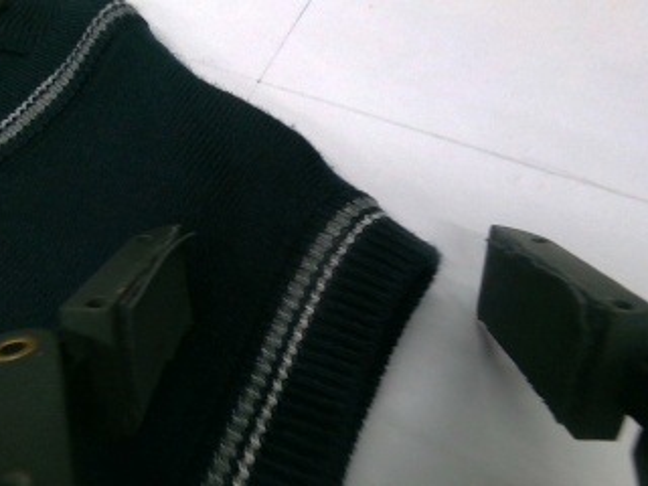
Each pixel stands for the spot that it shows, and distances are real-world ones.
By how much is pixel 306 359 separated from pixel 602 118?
118 millimetres

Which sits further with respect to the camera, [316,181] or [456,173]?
[456,173]

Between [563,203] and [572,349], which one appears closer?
[572,349]

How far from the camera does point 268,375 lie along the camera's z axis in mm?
79

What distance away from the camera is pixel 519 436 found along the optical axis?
0.098 m

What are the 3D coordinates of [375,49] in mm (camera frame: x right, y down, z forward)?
(17, -64, 147)

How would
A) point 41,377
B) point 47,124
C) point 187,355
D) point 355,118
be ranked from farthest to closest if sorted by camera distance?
point 355,118, point 47,124, point 187,355, point 41,377

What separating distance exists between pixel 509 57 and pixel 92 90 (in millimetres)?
129

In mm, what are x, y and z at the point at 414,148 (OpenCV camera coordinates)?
(26, -27, 130)

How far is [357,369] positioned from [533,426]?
41 mm

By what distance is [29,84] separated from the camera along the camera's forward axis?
114 millimetres

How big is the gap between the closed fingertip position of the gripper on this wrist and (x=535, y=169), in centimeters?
6.6

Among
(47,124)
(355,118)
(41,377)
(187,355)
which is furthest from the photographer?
(355,118)

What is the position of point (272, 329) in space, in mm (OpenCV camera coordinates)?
(-10, 16, 82)

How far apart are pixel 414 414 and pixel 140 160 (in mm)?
85

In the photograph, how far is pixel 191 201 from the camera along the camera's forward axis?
0.094 m

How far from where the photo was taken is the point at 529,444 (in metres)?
0.097

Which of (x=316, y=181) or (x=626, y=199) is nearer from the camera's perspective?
(x=316, y=181)

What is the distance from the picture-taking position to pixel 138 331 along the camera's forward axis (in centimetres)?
6.4

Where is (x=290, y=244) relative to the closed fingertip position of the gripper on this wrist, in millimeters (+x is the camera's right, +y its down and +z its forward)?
(-9, -6, -23)

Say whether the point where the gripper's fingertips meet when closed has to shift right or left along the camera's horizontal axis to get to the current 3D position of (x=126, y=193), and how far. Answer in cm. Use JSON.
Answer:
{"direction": "left", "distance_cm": 4.7}

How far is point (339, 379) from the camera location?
0.306 ft

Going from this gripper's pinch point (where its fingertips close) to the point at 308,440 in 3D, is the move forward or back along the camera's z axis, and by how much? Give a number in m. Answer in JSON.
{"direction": "back", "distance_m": 0.030}

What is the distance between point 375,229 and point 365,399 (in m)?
0.039

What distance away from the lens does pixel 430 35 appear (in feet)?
0.493

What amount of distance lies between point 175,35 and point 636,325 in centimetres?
15.0

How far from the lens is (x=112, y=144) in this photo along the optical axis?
10.4cm
